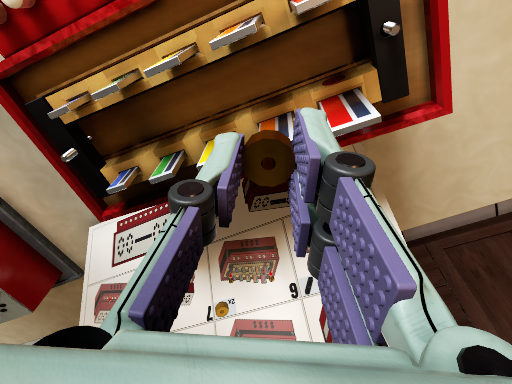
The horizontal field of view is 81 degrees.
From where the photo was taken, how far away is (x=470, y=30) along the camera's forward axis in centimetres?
30.3

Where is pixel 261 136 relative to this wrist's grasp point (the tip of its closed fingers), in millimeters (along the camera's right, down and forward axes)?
(-2, -15, 2)

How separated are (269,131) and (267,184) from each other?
25mm

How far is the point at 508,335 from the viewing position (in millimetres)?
989

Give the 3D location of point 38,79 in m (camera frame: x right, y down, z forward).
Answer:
(-0.160, -0.083, 0.220)

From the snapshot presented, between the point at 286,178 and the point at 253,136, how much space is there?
2.5 centimetres

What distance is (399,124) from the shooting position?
0.211 meters

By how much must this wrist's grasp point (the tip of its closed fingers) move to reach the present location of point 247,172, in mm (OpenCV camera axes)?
(-9, 0, 9)

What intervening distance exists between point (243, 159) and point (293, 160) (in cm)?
2.3

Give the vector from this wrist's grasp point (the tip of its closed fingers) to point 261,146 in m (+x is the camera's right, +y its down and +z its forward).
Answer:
(-0.002, -0.010, 0.002)

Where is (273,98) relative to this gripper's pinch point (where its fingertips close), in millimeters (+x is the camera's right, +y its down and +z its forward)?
(8, -58, 85)

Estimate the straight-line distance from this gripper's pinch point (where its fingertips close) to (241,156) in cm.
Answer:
1.3

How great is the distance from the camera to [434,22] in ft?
0.584

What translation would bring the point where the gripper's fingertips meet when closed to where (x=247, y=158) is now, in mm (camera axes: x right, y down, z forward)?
(-9, -6, 5)

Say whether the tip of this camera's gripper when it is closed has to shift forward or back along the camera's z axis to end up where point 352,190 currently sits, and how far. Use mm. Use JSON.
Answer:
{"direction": "back", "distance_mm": 53}

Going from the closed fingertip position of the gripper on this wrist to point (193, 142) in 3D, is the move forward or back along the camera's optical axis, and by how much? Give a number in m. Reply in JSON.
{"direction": "forward", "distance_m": 0.086}

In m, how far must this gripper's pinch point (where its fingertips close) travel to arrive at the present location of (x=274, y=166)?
0.009

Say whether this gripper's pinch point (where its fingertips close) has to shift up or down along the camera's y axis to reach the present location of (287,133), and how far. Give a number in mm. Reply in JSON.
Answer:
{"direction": "up", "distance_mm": 25}

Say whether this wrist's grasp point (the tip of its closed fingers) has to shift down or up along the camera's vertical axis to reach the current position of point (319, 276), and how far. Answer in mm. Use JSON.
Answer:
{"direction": "down", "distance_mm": 39}

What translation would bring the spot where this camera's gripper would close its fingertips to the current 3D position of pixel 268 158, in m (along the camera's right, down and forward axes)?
(0.001, -0.007, 0.018)
